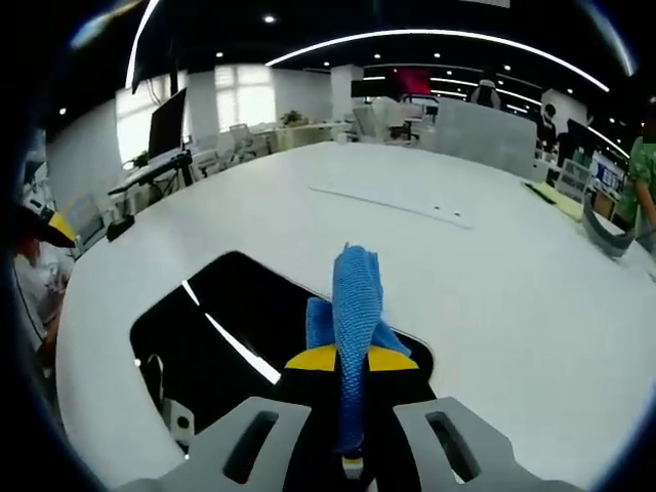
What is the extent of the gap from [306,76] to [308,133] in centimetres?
313.1

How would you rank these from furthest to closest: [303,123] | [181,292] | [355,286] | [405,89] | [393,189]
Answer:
[303,123]
[405,89]
[393,189]
[181,292]
[355,286]

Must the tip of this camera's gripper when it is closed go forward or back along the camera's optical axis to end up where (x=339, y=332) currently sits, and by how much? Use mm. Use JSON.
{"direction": "back", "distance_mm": 27}

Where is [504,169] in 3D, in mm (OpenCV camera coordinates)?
(652, -322, 625)

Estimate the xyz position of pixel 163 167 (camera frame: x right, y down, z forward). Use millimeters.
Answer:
(-558, -265, 477)

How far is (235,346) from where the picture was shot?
12.9 cm

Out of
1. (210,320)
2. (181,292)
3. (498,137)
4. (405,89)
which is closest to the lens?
(210,320)

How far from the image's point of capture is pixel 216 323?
0.146 metres

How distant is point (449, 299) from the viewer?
163 millimetres

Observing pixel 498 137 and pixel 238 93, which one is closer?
pixel 498 137

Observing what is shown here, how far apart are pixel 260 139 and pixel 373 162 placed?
406.4cm

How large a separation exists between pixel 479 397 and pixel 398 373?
0.270 feet

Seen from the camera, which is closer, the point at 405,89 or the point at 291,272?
the point at 291,272

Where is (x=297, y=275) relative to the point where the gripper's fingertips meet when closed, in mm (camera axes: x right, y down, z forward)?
(-50, -33, 71)

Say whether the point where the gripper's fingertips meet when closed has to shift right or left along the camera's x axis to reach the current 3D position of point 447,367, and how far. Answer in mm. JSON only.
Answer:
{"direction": "right", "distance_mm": 60}

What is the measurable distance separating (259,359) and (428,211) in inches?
11.23

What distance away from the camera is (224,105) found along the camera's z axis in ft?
11.348

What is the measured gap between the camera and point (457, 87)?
13.432ft

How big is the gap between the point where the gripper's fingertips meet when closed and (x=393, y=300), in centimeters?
5.4

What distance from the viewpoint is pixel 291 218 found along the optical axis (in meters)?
0.293

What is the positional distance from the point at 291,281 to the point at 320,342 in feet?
0.246

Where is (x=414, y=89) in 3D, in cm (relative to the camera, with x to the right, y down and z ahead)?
(92.0, -198.4, 199.4)

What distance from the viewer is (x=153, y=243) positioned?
26.9cm

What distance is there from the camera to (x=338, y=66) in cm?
434.6

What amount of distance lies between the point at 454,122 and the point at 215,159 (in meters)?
4.076

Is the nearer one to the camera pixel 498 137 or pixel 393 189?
pixel 393 189

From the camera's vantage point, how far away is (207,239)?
263mm
